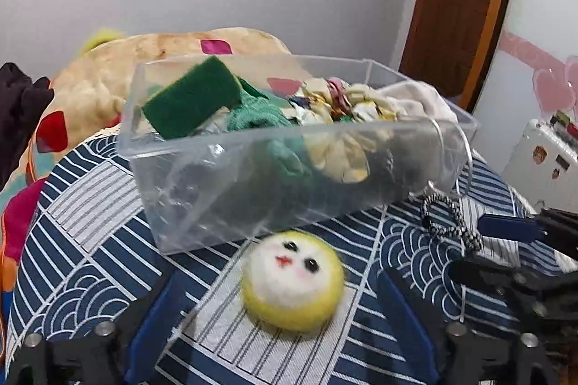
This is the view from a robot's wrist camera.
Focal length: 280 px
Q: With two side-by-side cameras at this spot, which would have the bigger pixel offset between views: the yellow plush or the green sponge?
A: the yellow plush
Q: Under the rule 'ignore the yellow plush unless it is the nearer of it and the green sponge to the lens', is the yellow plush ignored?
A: no
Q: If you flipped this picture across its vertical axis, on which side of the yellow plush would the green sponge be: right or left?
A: right
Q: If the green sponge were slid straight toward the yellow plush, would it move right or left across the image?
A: right
